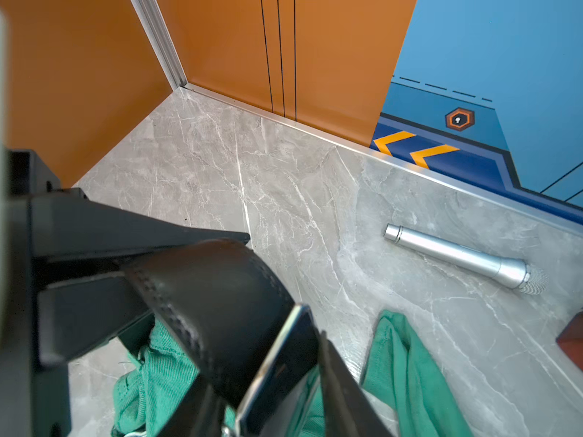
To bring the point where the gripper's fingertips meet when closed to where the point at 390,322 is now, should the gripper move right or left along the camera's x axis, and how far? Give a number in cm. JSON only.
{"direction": "right", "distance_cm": 16.3}

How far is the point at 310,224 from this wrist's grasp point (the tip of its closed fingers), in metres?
0.41

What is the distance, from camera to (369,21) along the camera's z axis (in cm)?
41.0

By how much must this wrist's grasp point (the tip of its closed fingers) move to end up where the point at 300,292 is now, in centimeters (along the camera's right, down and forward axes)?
(2.1, 7.4, 34.4)

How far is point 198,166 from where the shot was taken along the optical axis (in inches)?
22.67

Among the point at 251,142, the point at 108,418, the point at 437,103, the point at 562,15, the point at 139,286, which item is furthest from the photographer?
the point at 251,142

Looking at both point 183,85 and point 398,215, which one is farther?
point 183,85

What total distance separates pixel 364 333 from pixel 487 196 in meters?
0.36

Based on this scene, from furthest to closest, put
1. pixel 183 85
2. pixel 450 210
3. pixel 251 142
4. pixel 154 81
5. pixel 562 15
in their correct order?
1. pixel 183 85
2. pixel 154 81
3. pixel 251 142
4. pixel 450 210
5. pixel 562 15

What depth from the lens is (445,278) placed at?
44.7cm

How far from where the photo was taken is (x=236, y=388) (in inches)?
2.78

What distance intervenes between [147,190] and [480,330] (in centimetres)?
68.5

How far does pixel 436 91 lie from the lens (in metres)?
0.45

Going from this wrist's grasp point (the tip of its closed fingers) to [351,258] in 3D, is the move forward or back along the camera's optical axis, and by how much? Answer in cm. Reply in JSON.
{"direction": "forward", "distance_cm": 37.0}

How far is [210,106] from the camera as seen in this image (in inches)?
26.39

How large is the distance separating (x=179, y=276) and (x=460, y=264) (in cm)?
48.4

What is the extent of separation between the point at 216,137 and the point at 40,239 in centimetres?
59.6

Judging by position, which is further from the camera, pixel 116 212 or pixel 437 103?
pixel 437 103

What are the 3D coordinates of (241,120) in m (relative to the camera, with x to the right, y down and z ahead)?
(-0.136, -0.244, 0.641)

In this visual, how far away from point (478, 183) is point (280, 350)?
621 millimetres

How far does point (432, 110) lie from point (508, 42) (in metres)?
0.13

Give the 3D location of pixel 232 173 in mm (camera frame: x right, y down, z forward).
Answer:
(-139, -98, 562)

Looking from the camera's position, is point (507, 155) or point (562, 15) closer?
point (562, 15)

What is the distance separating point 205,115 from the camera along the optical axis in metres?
0.66

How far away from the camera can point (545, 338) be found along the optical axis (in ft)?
1.32

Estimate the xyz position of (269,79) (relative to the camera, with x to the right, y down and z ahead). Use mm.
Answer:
(-58, -321, 599)

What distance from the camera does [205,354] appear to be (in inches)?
2.79
